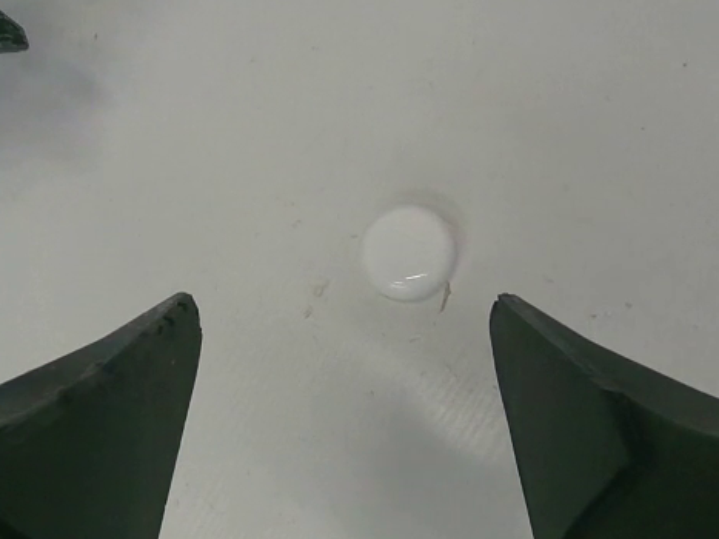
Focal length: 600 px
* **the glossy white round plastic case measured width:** 0.049 m
